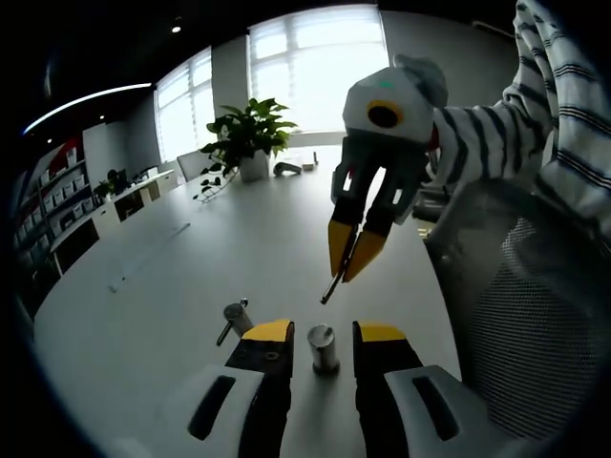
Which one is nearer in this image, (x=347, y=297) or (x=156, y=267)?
(x=347, y=297)

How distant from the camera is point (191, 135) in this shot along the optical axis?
258.4cm

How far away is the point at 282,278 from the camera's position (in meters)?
0.282

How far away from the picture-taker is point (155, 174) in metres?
2.512

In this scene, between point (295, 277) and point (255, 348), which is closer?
point (255, 348)

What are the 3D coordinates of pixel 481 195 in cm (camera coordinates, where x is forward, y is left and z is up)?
(23.2, -24.2, 5.8)

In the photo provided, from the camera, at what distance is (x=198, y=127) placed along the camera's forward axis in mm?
2503

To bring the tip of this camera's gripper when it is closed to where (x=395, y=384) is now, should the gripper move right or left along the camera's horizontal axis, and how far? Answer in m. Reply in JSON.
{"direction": "right", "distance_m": 0.021}

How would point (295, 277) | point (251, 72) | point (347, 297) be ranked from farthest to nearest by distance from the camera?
point (251, 72), point (295, 277), point (347, 297)

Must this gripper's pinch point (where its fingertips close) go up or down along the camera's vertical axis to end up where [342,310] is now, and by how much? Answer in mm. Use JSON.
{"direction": "down", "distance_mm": 32}

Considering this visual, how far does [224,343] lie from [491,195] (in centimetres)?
40.3

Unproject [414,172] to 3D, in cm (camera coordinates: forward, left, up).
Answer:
(15.5, -8.0, 5.2)

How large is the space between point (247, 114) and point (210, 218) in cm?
50.2

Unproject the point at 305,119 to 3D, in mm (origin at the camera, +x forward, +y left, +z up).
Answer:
(2200, 184, 1391)

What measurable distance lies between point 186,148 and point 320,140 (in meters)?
2.381

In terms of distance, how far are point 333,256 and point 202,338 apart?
186 mm

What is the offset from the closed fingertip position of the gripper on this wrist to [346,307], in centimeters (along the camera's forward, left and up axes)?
(11.3, -2.6, -2.9)

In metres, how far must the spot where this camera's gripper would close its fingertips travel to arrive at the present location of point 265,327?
0.039

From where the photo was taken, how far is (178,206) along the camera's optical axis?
63.5 cm

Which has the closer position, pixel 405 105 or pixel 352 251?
pixel 405 105

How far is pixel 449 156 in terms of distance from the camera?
0.586 feet

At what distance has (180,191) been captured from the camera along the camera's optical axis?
0.860 meters

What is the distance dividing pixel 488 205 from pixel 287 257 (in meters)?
0.328

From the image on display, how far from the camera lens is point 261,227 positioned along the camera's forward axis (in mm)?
423

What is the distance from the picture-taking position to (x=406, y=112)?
0.377ft

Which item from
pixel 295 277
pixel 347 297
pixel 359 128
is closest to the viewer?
pixel 359 128

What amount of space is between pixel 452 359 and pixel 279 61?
2927 mm
